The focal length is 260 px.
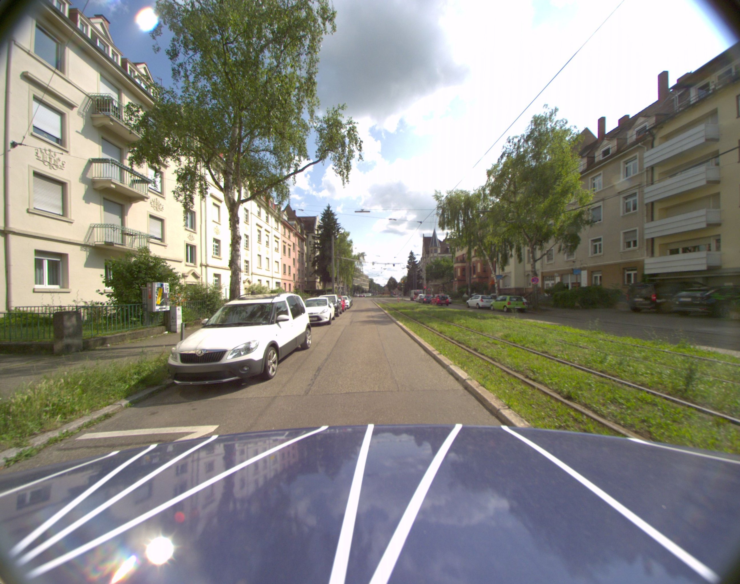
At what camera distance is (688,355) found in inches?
250

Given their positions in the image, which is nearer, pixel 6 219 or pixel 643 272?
pixel 6 219

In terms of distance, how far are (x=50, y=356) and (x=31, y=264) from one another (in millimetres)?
7528

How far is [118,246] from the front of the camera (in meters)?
14.6

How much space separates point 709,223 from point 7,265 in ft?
121

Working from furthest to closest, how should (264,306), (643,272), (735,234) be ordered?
(643,272) → (735,234) → (264,306)

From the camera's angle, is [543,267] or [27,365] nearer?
[27,365]

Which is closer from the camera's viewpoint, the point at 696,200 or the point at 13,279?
the point at 13,279

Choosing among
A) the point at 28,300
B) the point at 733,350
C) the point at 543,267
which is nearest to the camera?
the point at 733,350

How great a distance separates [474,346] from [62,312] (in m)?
17.1

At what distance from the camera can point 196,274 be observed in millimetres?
20633

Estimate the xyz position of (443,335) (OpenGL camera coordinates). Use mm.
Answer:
(2664, -1490, -9621)

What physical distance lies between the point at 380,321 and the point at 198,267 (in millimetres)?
16314

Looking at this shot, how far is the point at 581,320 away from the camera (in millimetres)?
16469

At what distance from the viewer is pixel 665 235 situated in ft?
63.4

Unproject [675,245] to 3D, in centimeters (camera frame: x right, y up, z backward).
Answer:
(2353, 383, -2010)

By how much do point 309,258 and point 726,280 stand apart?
195 feet

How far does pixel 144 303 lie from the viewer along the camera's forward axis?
9.19 m

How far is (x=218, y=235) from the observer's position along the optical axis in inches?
943

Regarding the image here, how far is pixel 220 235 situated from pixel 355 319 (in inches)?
653

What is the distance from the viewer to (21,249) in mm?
10240

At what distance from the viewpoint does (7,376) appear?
531 centimetres

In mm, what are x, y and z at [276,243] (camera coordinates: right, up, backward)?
(-14690, 7989, -40142)
